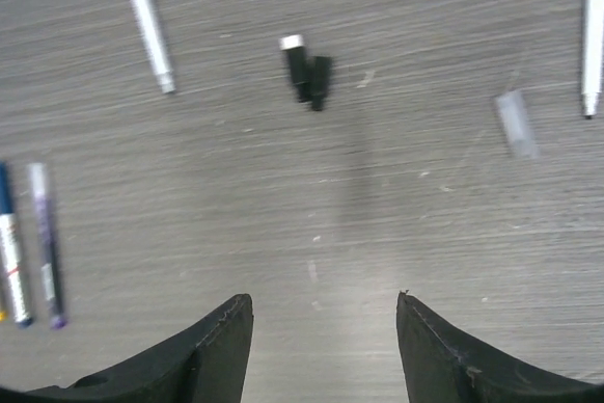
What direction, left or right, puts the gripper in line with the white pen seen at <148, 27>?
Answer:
left
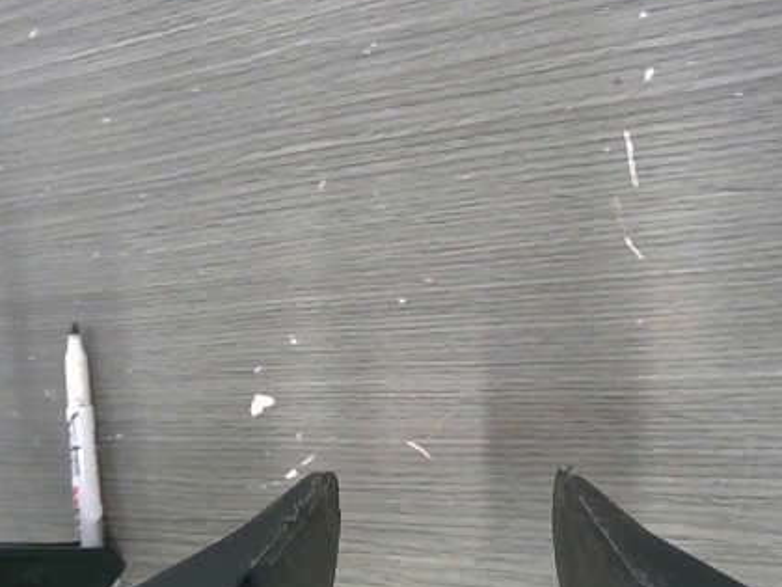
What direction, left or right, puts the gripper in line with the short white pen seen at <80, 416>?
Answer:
left
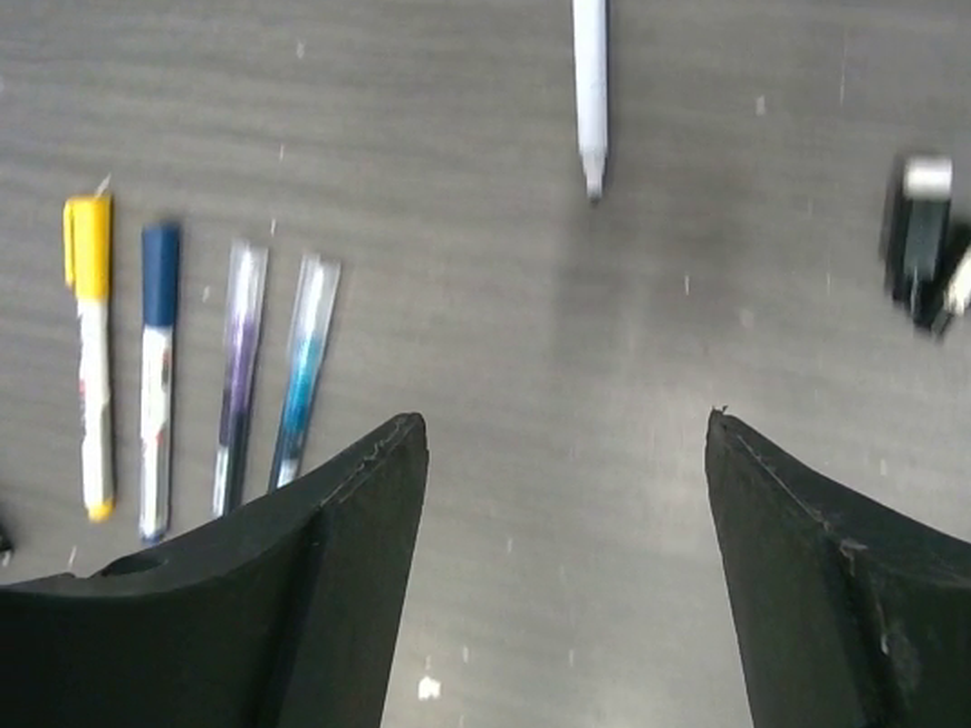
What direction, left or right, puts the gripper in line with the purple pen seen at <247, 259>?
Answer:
left
